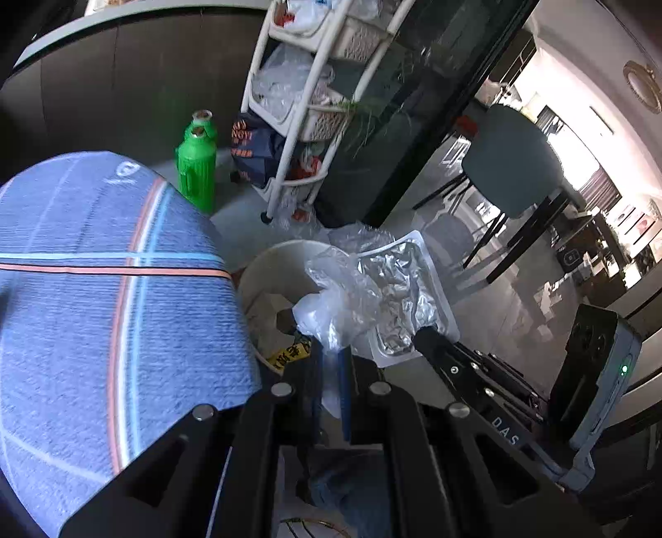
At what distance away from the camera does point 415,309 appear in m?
0.183

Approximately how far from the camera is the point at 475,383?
12.9cm

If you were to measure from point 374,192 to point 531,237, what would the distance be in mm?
1025

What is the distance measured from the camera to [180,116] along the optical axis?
725 mm

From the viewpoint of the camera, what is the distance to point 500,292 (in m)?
1.500

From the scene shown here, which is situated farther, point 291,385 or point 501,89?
point 501,89

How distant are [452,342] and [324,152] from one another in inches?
32.90

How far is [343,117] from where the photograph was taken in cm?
67.1

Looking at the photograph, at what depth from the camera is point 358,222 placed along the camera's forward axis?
2.731 ft

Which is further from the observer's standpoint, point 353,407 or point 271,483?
point 353,407

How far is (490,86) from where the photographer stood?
3.668 ft

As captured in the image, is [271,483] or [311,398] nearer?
[271,483]

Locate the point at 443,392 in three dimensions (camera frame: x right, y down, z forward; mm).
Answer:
(443, 464, 863)

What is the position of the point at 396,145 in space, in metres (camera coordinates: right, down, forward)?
(0.189, -0.377, 0.652)

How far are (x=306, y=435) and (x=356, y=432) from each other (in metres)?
0.015

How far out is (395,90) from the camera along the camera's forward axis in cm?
56.1

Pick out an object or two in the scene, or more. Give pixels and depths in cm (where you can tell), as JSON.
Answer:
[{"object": "dark chair", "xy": [513, 165], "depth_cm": 86.0}, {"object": "white trash bin", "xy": [265, 269], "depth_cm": 33.6}, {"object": "blue striped cloth", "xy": [103, 289]}, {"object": "white shelf rack", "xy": [306, 103], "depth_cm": 54.7}, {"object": "crumpled clear plastic bag", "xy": [335, 301]}, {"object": "green bottle", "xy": [196, 165], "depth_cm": 63.5}]

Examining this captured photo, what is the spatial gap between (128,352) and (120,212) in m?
0.128
